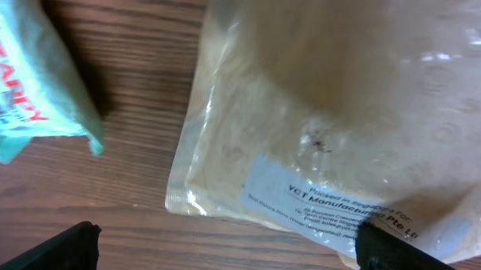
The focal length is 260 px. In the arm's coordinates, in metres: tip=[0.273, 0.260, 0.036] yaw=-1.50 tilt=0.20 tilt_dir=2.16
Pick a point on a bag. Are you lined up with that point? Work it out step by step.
Bag: pixel (36, 103)
Where the gripper would land: (246, 173)
Offset right in the picture ≈ -0.077 m
Offset up in the picture ≈ 0.042 m
Picture right, in the arm's axes = (cos(yaw), sin(yaw)) = (cos(-1.50), sin(-1.50)) = (0.071, -0.997)
Picture up, in the arm's axes = (-sin(yaw), cos(yaw)) = (0.997, 0.071)
Move = offset right * picture right + offset up * picture up = -0.077 * (0.071, -0.997) + 0.042 * (0.997, 0.071) = (0.036, 0.080) m
New position = tip + move = (0.273, 0.260) + (0.036, 0.080) = (0.309, 0.340) m
Distance to move = sqrt(0.036^2 + 0.080^2) = 0.088 m
Lined up (within 0.02 m)? 0.088 >= 0.02, so no
